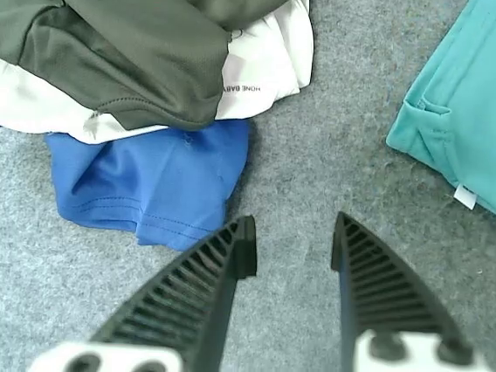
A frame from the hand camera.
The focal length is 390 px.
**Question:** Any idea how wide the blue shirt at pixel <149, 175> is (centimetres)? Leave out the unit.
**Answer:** 7

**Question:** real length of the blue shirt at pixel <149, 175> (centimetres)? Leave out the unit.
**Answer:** 12

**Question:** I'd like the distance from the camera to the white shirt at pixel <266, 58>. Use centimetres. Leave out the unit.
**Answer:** 27

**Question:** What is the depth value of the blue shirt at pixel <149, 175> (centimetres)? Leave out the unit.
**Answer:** 25

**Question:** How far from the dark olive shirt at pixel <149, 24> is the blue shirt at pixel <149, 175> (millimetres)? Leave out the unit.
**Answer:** 92

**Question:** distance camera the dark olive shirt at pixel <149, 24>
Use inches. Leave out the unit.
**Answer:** 9

